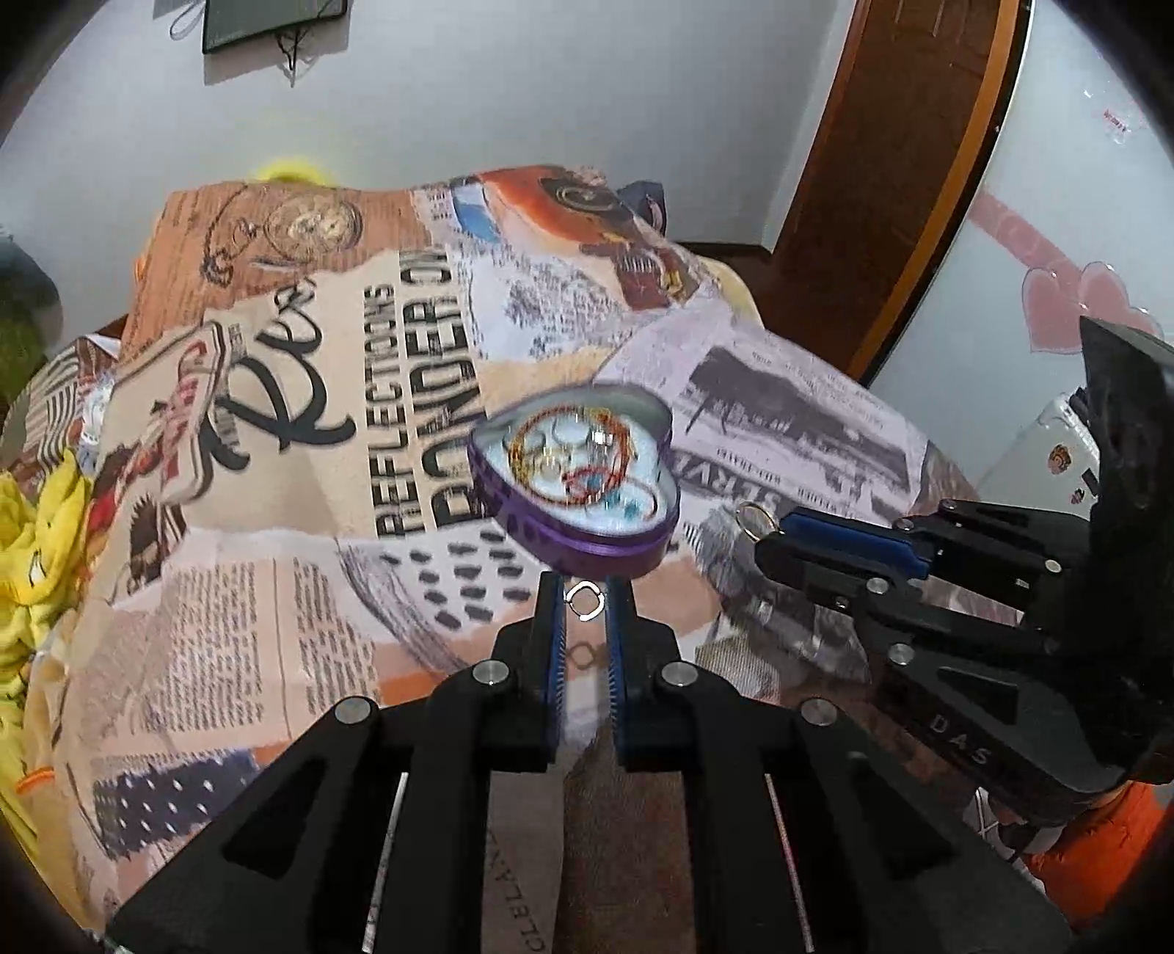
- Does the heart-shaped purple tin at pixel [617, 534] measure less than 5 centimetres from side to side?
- No.
